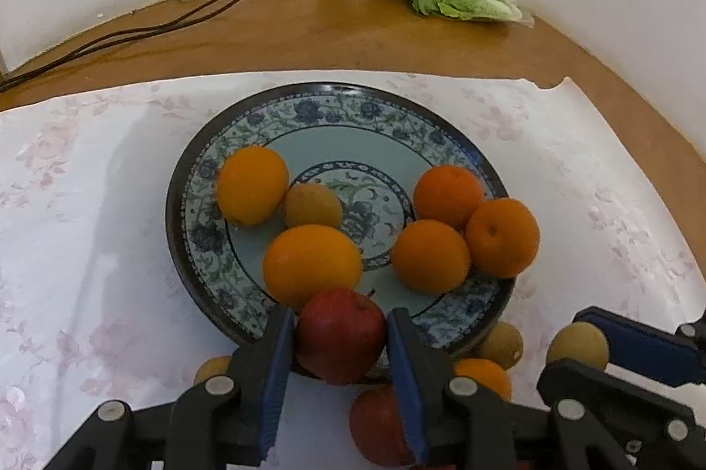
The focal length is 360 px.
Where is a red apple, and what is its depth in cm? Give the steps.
Pixel: (339, 330)
Edges: (299, 316), (378, 355)
Size in pixels = sqrt((378 - 299)^2 + (355 - 316)^2) = 88 px
Actual size ≈ 2.9 cm
Depth = focal length * actual size / size in pixels = 360 * 2.9 / 88 = 11.9 cm
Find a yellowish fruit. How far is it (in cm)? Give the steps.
Pixel: (310, 205)
Edges: (283, 205), (341, 206)
Size in pixels = sqrt((341 - 283)^2 + (206 - 205)^2) = 58 px
Actual size ≈ 2.5 cm
Depth = focal length * actual size / size in pixels = 360 * 2.5 / 58 = 15.5 cm
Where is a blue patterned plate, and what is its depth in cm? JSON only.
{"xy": [366, 143], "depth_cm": 21.3}
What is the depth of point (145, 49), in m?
0.274
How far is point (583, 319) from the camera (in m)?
0.104
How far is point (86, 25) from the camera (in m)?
0.288
